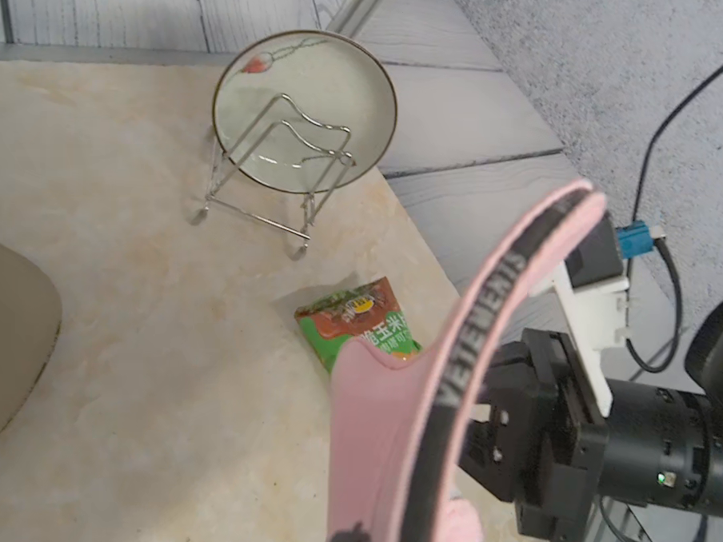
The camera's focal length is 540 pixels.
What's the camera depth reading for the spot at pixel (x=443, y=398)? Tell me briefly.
Somewhere near 7.2 centimeters.

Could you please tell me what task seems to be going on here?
A robot handling a pink item

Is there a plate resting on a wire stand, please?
Yes, there is.

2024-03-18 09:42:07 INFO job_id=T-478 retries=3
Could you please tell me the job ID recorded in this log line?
The job ID is T-478.

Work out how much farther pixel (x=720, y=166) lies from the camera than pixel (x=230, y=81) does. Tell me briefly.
About 11.2 centimeters further away.

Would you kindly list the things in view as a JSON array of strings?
["plate", "metal wire stand", "green and brown snack packet", "pink item with a black lettered strip", "black robot arm", "black cable", "beige tabletop"]

